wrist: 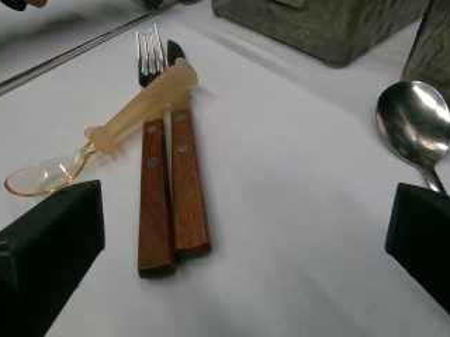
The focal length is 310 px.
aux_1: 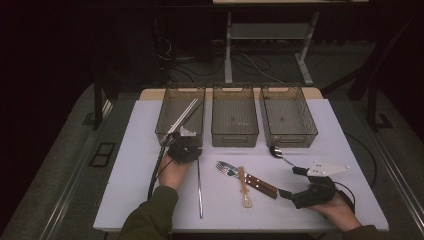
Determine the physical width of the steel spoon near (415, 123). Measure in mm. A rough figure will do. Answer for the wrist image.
About 44 millimeters
